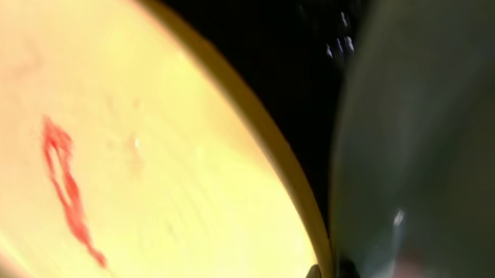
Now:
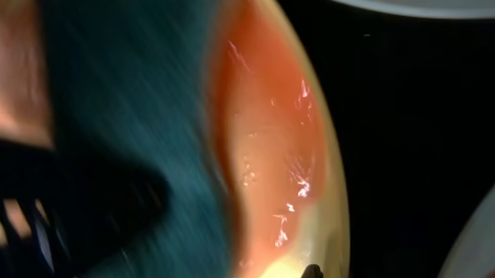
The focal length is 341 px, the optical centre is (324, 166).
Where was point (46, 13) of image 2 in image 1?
out of view
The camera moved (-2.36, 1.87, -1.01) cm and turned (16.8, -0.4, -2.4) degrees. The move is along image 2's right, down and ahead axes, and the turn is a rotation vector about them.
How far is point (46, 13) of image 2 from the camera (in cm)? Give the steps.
Same point in image 1: out of view, so can't triangulate
Depth: about 13.7 cm
